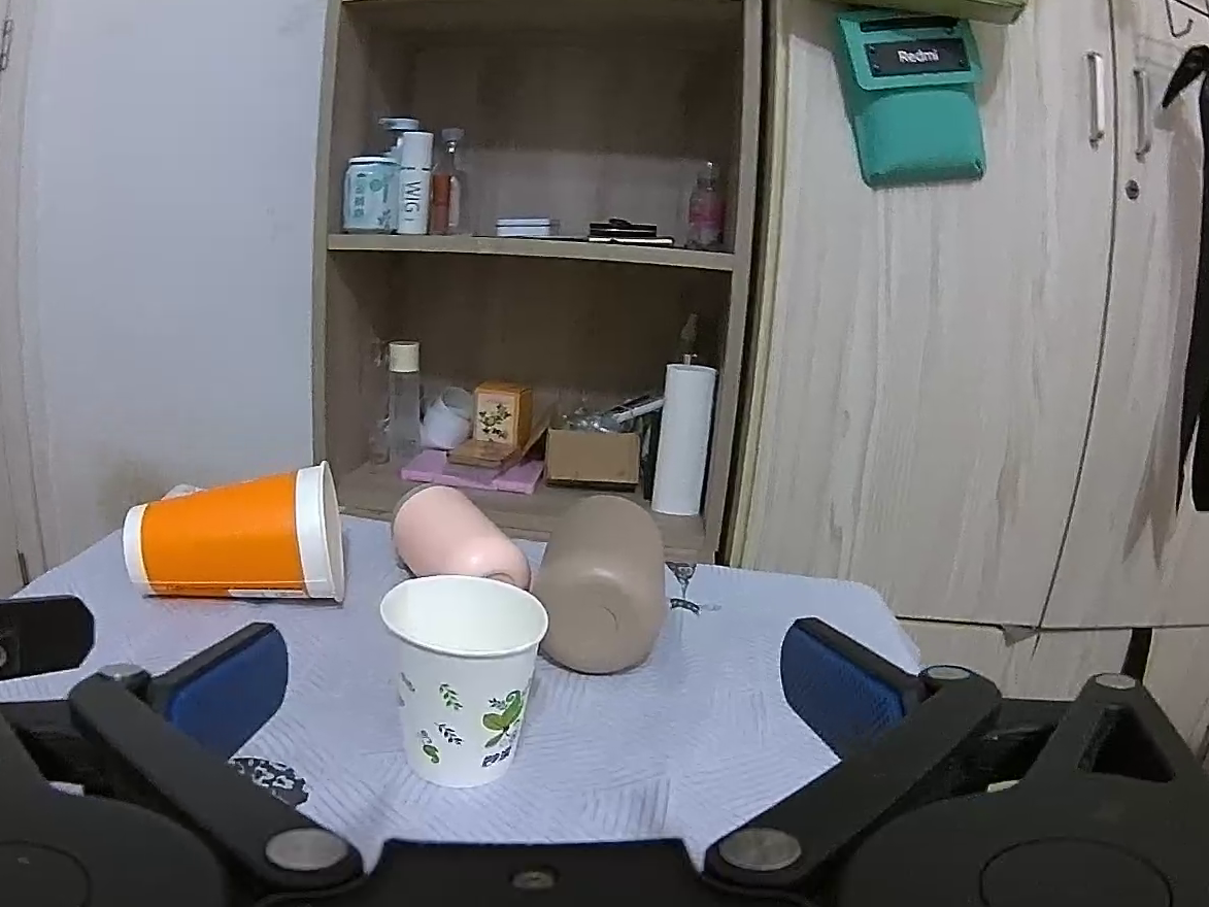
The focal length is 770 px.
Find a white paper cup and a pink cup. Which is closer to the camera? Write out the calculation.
White paper cup: pixel (469, 669), depth ≈ 30.1 cm
Pink cup: pixel (440, 534), depth ≈ 48.3 cm
Compare the depths: 30.1 < 48.3
Closer to the camera: white paper cup
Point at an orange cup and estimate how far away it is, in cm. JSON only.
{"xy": [252, 539], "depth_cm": 44.6}
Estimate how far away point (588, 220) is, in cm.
106.2
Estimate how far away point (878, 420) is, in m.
0.733
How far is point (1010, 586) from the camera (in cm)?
74.7
